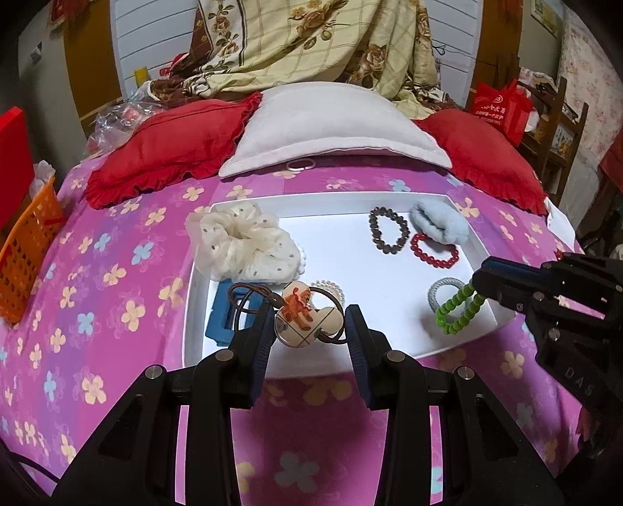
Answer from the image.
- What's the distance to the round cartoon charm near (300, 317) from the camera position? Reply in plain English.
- Looks like 4.6 in.
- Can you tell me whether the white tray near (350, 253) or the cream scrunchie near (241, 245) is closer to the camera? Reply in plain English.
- Should be the cream scrunchie.
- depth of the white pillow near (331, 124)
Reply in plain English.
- Approximately 13.9 in.
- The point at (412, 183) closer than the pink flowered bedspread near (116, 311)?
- No
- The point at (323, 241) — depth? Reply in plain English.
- Maybe 11.3 in.
